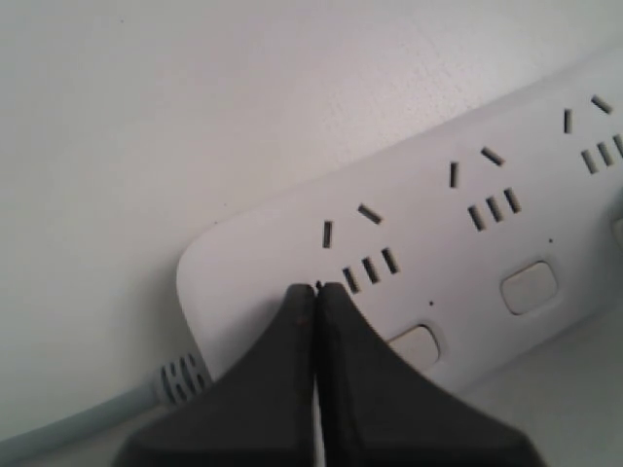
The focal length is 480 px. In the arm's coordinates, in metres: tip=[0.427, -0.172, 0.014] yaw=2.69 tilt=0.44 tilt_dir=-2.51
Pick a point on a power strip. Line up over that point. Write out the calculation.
Power strip: pixel (468, 238)
Spot straight below the gripper: (289, 312)
Offset right in the image ≈ 0.048 m
Offset up in the image ≈ 0.024 m
Image right, in the arm's axes = (cos(yaw), sin(yaw)) = (cos(2.69), sin(2.69)) = (-0.900, 0.436)
Image up, in the arm's axes = (-sin(yaw), cos(yaw)) = (-0.436, -0.900)
Move = offset right × image right + offset up × image up = 0.048 × (-0.900, 0.436) + 0.024 × (-0.436, -0.900) = (-0.054, -0.001) m
New position = tip + move = (0.427, -0.172) + (-0.054, -0.001) = (0.373, -0.173) m
Distance to move = √((-0.054)² + (-0.001)²) = 0.054 m
Lined up to begin with (within 0.02 m)? 0.054 ≥ 0.02, so no
